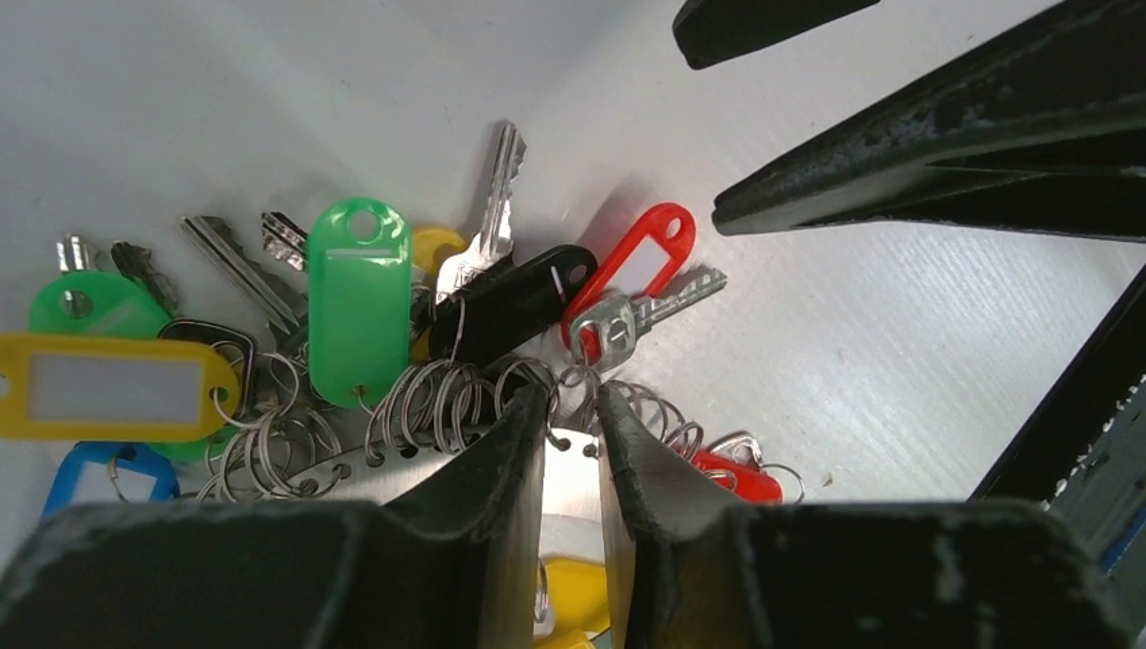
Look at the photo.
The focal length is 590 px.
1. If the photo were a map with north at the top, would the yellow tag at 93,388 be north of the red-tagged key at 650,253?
no
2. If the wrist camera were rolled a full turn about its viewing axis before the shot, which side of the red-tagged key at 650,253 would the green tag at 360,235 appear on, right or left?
left
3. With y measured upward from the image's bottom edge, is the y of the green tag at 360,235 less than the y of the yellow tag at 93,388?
no
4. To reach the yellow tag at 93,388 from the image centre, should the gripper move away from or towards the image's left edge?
towards
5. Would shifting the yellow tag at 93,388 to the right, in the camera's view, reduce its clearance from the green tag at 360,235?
yes
